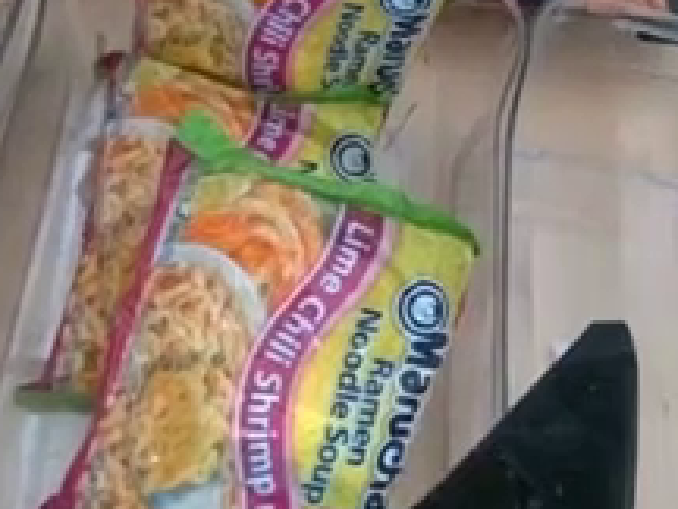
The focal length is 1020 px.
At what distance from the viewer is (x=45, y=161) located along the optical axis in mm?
432

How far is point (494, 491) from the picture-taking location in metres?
0.068

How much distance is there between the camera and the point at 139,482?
0.357 m

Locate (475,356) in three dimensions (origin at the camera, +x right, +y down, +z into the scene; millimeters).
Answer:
(60, 44, 445)

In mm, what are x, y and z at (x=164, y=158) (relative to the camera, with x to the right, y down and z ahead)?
(-57, -33, 368)

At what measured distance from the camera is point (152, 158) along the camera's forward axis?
0.392 m

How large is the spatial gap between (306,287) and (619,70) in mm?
258

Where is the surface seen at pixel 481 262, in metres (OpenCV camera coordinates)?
(0.066, 0.004, 0.464)

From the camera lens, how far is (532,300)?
463mm

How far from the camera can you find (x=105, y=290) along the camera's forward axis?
1.234 ft

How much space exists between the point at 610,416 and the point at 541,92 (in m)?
0.449

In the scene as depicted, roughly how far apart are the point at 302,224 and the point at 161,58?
94 millimetres

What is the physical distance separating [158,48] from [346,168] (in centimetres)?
8.3

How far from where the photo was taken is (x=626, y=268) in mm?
481

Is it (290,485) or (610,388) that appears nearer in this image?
(610,388)

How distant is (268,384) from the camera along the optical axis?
14.06 inches

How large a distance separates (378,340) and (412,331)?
0.013m

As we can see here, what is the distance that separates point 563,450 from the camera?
7.3cm

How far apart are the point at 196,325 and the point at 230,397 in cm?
2.7
